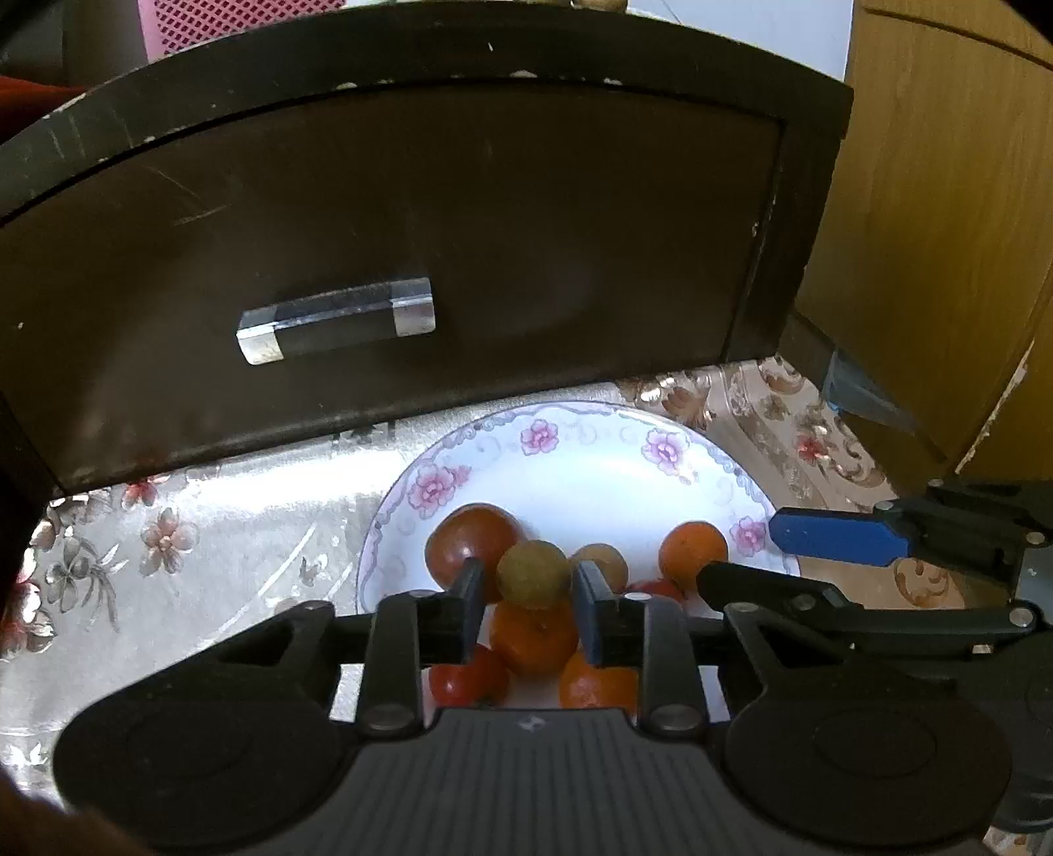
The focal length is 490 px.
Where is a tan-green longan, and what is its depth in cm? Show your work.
Pixel: (533, 573)
Edge pixels: (534, 540), (534, 610)
Size in pixels = 610 − 540 = 70 px
Real size ≈ 2.2 cm
Distance = focal length × real size ÷ size in pixels = 490 × 2.2 ÷ 70 = 15.4 cm
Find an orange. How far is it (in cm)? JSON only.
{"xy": [533, 635], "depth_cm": 16.4}
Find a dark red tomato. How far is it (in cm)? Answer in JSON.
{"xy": [471, 539], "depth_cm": 17.7}
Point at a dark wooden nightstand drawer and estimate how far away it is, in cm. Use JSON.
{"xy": [394, 263], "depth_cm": 19.7}
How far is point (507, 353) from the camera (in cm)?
25.0
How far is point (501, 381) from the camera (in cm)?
26.0
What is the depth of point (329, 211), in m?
0.170
